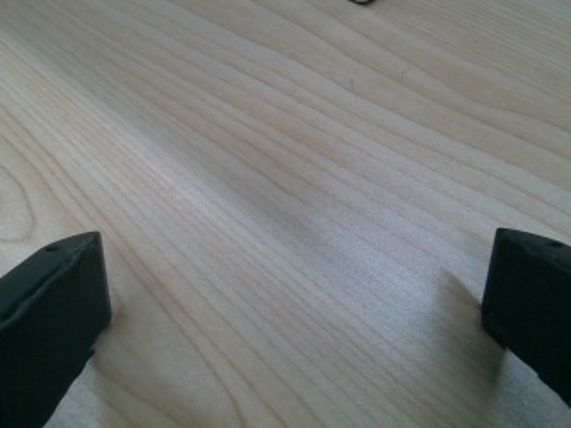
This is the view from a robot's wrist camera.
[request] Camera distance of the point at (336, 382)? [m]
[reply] 0.092 m
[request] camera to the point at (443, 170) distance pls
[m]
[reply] 0.122 m
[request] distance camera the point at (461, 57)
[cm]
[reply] 14.6 cm
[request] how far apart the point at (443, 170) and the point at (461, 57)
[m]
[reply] 0.053 m
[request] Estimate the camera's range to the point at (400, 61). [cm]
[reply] 14.4 cm
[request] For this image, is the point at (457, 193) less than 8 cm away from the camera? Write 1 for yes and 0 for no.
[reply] 0
